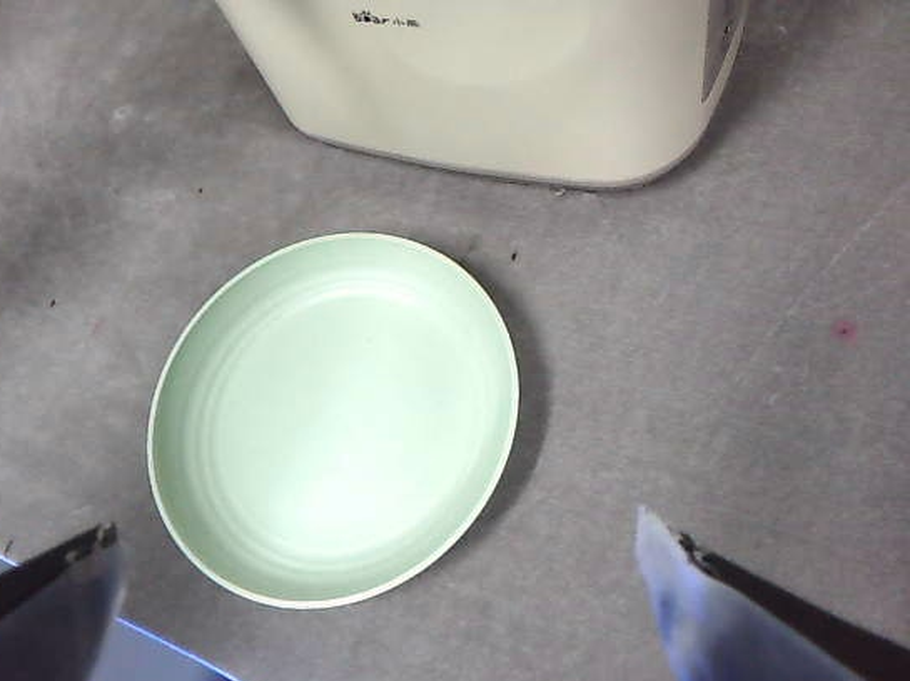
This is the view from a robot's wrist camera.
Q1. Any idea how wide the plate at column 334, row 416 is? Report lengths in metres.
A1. Looks like 0.196 metres.

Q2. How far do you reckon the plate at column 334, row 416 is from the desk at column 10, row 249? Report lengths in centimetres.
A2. Somewhere around 28.2 centimetres.

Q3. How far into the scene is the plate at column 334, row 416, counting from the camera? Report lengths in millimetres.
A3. The camera is 392 millimetres from the plate at column 334, row 416.

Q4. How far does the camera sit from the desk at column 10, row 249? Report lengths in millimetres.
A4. It's about 514 millimetres away.

